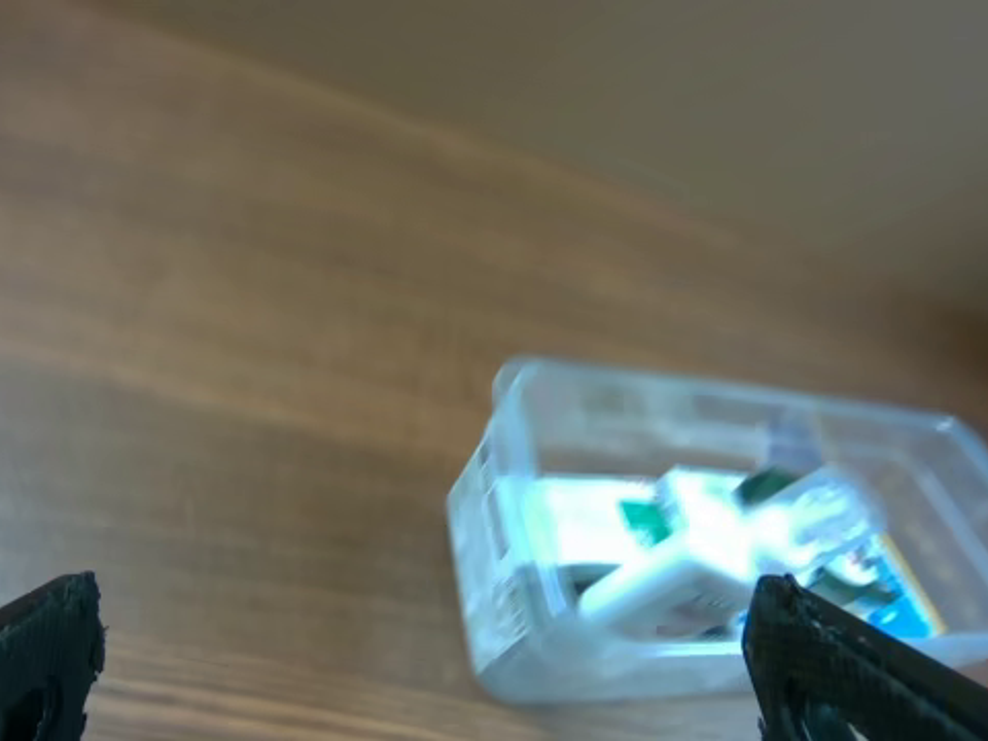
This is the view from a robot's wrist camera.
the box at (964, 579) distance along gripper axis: 219 mm.
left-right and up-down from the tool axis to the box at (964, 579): Right by 309 mm; down by 202 mm.
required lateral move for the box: Right.
